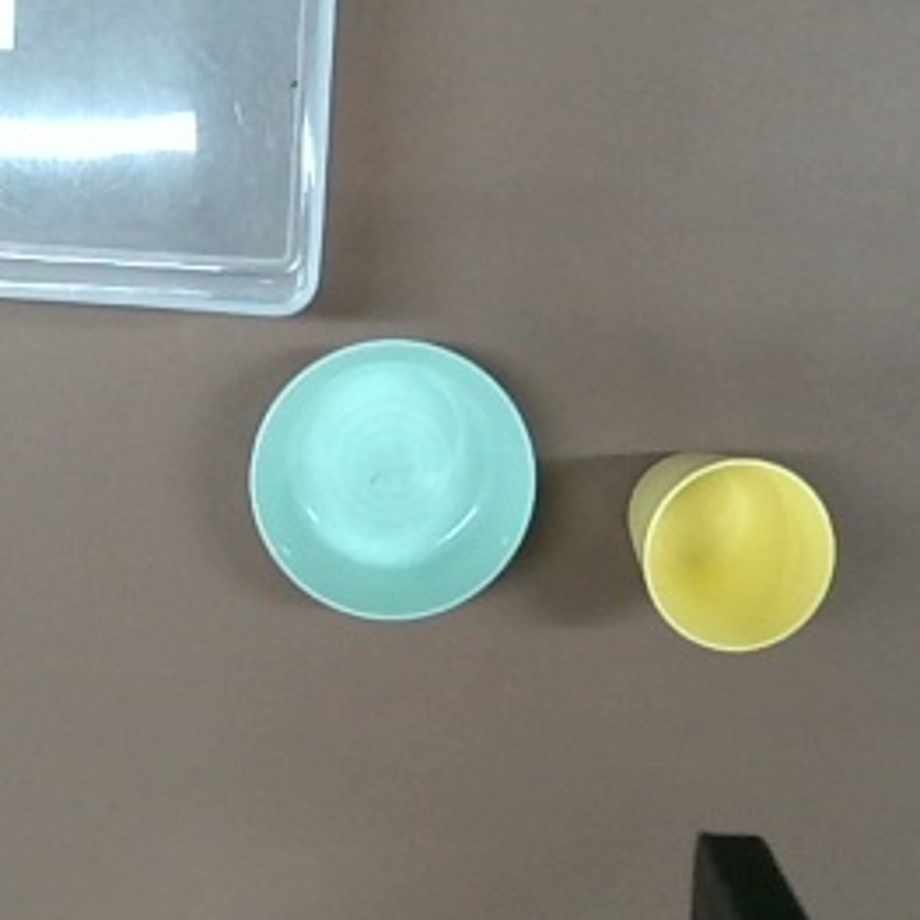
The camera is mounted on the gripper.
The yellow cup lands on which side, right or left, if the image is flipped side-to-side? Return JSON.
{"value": "left"}
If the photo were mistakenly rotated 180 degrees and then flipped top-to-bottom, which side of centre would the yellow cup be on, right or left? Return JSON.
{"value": "left"}
